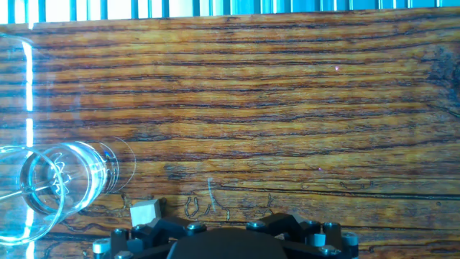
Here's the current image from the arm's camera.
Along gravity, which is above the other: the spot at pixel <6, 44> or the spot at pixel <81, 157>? spot at pixel <81, 157>
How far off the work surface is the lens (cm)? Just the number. 41.1
